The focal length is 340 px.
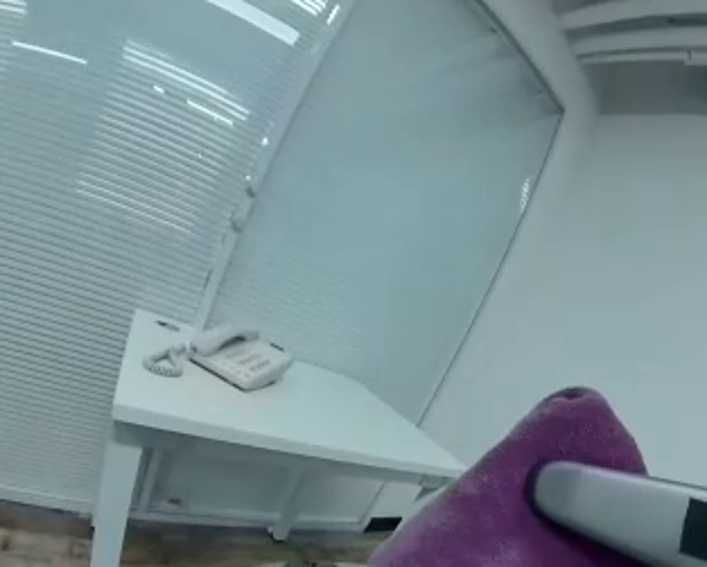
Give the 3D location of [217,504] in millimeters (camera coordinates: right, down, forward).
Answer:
(-511, 811, 1025)

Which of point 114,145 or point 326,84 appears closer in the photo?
point 114,145

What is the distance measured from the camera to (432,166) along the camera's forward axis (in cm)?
133.4

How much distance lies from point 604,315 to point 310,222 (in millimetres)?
1137

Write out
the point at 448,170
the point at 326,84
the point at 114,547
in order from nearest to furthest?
the point at 114,547 → the point at 326,84 → the point at 448,170

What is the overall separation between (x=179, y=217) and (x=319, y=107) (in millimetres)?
547

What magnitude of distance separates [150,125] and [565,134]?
1.810 metres

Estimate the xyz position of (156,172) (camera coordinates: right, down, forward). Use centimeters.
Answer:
(-51.5, -32.9, 87.2)

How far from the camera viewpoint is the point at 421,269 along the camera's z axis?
4.532 ft

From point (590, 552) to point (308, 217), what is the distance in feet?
3.609

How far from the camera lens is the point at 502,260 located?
161.9 centimetres

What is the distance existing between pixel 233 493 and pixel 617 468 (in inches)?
51.33

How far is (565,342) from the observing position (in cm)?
126.3

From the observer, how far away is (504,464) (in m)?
0.128

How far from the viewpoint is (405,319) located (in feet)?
4.543

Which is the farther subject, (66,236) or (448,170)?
(448,170)

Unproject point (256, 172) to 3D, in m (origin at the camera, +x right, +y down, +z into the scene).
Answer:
(-0.269, -0.327, 0.990)

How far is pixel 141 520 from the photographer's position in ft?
2.867

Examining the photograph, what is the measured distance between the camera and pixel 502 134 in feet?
4.901

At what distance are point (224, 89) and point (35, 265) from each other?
2.311ft

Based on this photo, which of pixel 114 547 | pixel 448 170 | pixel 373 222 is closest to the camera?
pixel 114 547

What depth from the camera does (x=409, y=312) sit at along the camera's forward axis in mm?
1389

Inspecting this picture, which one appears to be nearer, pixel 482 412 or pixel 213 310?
pixel 213 310
